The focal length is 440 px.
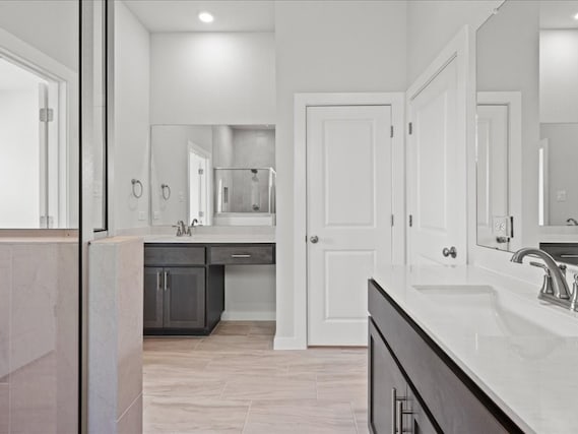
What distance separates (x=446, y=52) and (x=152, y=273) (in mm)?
2783

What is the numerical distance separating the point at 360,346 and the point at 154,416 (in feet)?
5.69

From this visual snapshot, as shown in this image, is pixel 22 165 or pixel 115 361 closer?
pixel 22 165

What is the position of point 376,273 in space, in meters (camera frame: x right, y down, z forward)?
(0.36, 0.24, 1.82)

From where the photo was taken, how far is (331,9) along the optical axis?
138 inches

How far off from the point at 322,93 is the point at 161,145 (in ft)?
5.91

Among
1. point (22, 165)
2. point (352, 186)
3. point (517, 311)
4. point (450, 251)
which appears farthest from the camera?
point (352, 186)

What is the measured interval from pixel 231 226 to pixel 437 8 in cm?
261

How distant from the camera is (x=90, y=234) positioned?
58.8 inches

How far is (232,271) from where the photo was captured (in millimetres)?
4407

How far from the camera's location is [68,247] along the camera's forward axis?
4.43 feet

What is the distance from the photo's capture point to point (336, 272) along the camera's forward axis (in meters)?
3.53

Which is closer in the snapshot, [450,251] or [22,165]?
[22,165]

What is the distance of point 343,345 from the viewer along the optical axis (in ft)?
11.6

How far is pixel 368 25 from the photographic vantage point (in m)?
3.51

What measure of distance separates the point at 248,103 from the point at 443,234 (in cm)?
251

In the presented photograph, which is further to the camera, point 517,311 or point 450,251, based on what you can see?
point 450,251

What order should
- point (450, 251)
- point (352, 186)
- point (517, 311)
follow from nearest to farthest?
point (517, 311), point (450, 251), point (352, 186)

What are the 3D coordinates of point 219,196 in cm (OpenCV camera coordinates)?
(-67, -20, 434)

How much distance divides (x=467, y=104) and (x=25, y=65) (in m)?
1.88

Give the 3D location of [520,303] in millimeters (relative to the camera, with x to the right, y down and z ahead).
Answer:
(703, 262, 1321)

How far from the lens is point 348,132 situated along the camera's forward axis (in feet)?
11.5

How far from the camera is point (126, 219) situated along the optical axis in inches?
154
